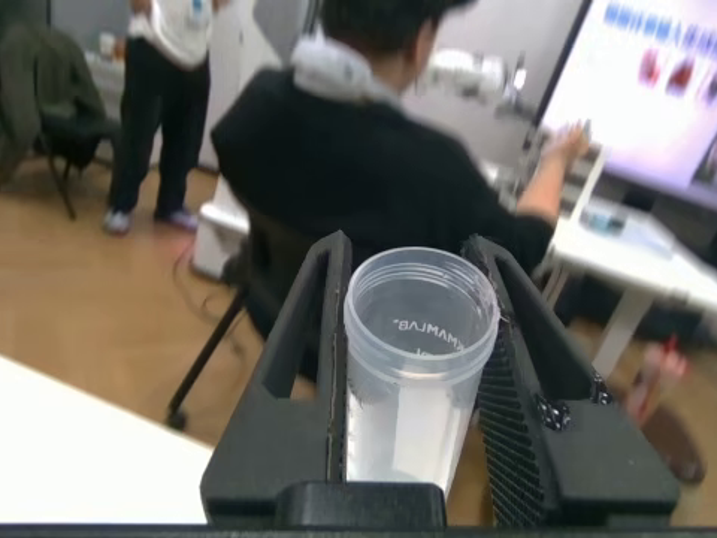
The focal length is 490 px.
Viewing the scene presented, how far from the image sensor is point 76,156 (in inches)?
99.44

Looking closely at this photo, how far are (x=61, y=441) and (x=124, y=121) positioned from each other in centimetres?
205.4

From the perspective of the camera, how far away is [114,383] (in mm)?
1431

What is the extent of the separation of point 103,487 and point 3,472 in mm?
72

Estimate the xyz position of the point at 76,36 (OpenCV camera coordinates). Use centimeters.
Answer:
(-161.4, -133.3, 281.0)

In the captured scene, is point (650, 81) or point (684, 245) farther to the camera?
point (684, 245)

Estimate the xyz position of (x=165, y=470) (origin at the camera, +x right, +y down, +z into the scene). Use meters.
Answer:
(-0.159, 0.165, 0.399)

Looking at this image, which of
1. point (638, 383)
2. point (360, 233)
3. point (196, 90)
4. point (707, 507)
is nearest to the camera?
point (360, 233)

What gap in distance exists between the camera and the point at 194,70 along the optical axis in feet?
7.184

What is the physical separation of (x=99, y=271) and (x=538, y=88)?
2.331 metres

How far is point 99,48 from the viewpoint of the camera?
2970 mm

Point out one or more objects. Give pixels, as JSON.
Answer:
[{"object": "empty clear tube", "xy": [418, 359]}]

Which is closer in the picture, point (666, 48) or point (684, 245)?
point (666, 48)

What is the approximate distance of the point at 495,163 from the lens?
2821mm

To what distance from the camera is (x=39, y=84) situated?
7.093 ft

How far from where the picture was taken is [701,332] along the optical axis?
263.2 centimetres

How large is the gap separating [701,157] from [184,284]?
2.538 meters

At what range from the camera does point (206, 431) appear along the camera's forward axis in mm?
1359
